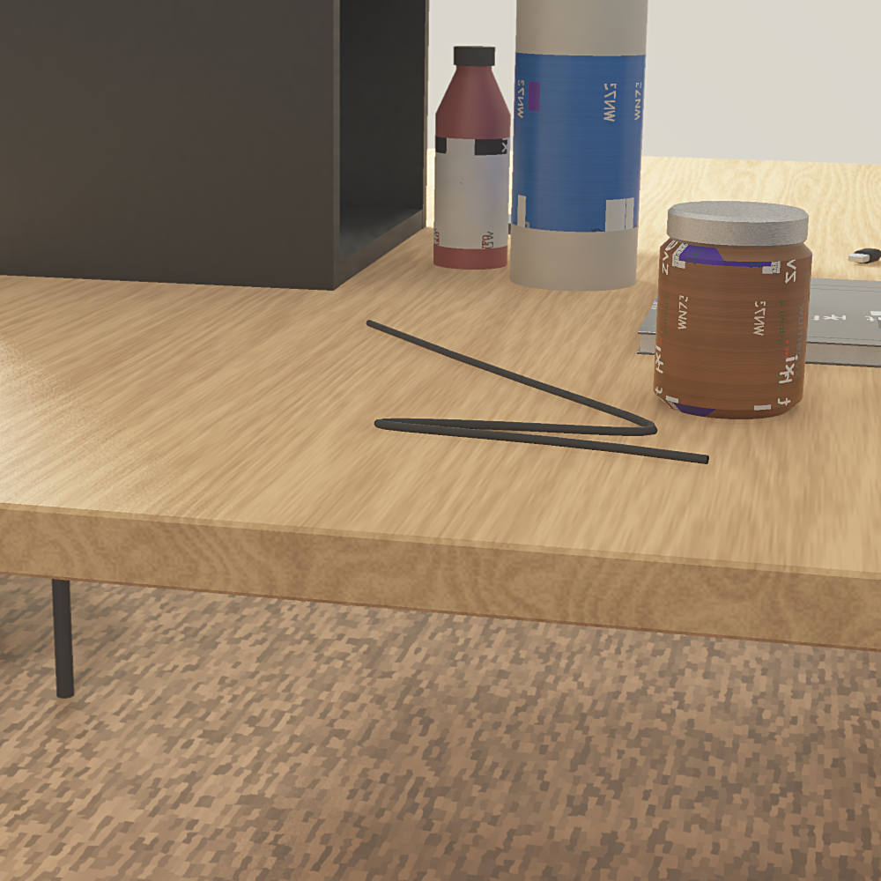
When you look at this photo, can you tell me which of the two, the bottle at 471,166 or the point at 560,336, is positioned farther away from the camera that took it? Use a full sentence.
Between the bottle at 471,166 and the point at 560,336, the greater distance from the camera belongs to the bottle at 471,166.
Roughly how much farther back than the point at 464,501 is the USB stick at 865,255? Use a full sentence.
In this image, the USB stick at 865,255 is behind the point at 464,501 by roughly 23.9 inches.
Taking 46 inches as the threshold, is the jar at 732,309 beyond it from the camera?
No.
Which is further into the scene, the point at 130,120 or the point at 351,223? Use a full sentence.
Ranking the point at 130,120 and the point at 351,223 by depth, the farther comes out as the point at 351,223.
Depth-wise, which is further back, the point at 632,87 or the point at 340,228? Use a full sentence.
Measured from the camera, the farther of the point at 632,87 and the point at 340,228 is the point at 340,228.
Give an estimate of the distance between the USB stick at 865,255 and the bottle at 471,166. Use a full sentence.
distance from the USB stick at 865,255 to the bottle at 471,166 is roughly 12.1 inches
How far from the camera would you say the point at 198,149 is? Use a full sentence.
Looking through the camera, the point at 198,149 is about 45.9 inches away.
